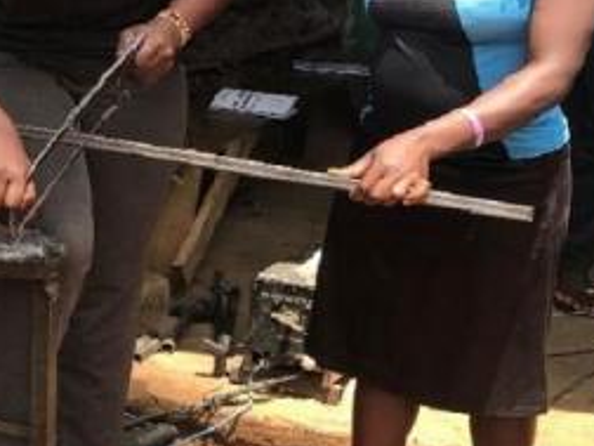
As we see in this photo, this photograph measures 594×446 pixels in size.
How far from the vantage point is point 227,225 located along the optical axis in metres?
6.22

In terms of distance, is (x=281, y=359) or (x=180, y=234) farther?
(x=180, y=234)

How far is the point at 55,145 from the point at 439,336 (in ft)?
2.92

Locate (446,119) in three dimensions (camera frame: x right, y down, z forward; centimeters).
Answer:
(28, -19, 303)

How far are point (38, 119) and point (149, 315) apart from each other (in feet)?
5.71

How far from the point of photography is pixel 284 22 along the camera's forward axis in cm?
727

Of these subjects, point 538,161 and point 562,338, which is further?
point 562,338

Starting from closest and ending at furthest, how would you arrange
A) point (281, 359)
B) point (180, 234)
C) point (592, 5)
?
point (592, 5) → point (281, 359) → point (180, 234)

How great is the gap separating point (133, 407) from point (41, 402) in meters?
1.24

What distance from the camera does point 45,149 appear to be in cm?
308

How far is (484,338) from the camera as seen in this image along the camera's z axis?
3361 mm

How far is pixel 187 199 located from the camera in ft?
17.8

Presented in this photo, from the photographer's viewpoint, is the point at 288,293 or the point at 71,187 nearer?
the point at 71,187

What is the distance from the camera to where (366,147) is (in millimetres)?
3417

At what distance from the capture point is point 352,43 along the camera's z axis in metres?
7.85

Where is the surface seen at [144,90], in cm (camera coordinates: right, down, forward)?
(-32, -28, 346)

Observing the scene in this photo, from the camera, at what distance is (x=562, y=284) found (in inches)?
217

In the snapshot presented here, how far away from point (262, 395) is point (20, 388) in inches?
52.3

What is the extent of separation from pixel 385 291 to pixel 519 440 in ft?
1.42

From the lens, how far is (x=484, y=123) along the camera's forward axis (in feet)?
9.98

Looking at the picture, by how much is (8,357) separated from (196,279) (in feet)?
7.60

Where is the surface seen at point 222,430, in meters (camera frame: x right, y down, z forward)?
(-0.20, 0.56, 4.35)

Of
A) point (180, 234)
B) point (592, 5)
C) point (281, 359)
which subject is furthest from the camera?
point (180, 234)
